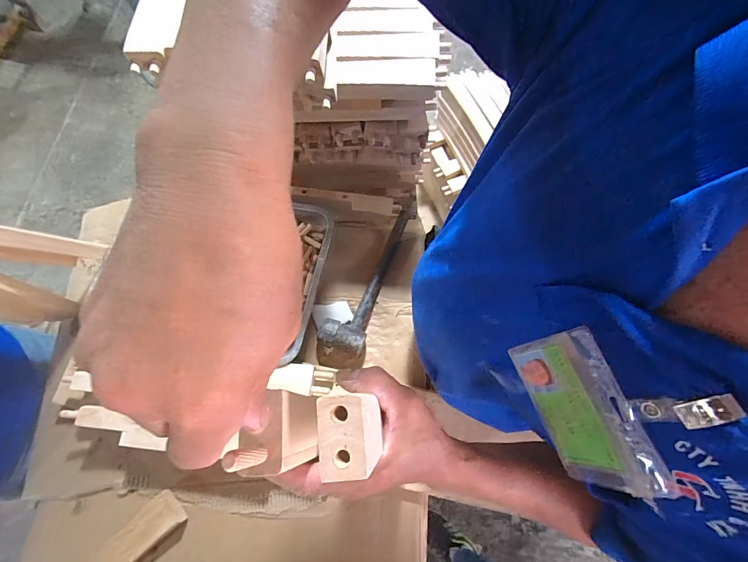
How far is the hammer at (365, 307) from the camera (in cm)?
66.8
